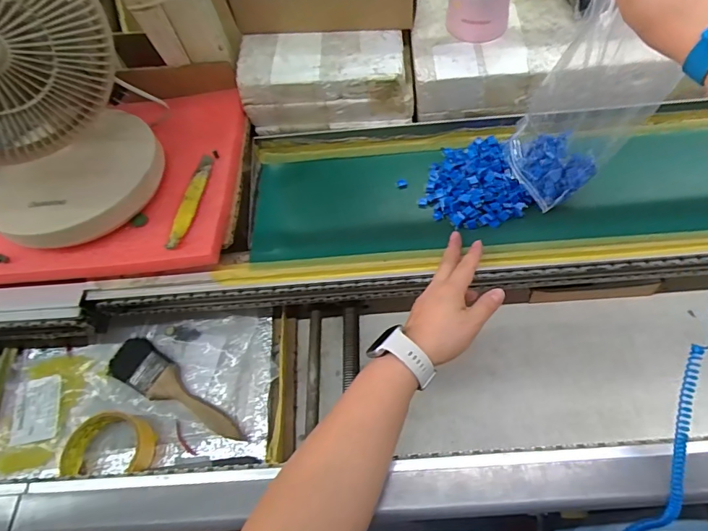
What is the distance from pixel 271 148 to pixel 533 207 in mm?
338

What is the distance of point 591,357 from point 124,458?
56.2 cm

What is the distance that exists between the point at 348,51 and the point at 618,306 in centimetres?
48.3

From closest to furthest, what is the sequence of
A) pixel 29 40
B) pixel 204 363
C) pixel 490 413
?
1. pixel 29 40
2. pixel 490 413
3. pixel 204 363

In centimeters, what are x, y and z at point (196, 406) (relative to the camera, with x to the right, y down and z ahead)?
(-18.2, 16.5, 55.2)

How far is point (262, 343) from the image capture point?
0.578 metres

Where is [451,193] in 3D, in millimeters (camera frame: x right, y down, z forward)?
(116, -84, 522)

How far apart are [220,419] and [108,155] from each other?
32.9cm

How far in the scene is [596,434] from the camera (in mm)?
487

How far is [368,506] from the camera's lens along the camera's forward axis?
36.5cm

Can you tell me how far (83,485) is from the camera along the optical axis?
0.441 m

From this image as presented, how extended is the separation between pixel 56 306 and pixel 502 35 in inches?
24.53

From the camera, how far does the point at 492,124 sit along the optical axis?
1.877 ft

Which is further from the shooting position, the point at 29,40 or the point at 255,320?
the point at 255,320

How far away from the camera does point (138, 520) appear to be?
426mm

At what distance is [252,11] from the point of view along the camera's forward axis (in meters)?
0.601

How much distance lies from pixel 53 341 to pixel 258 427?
30.7cm

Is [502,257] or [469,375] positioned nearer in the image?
[502,257]

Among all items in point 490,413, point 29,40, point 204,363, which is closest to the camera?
point 29,40

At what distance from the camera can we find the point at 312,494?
34.2 cm

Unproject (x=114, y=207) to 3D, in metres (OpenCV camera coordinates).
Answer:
(-0.262, -0.064, 0.533)

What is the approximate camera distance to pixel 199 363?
0.572 m
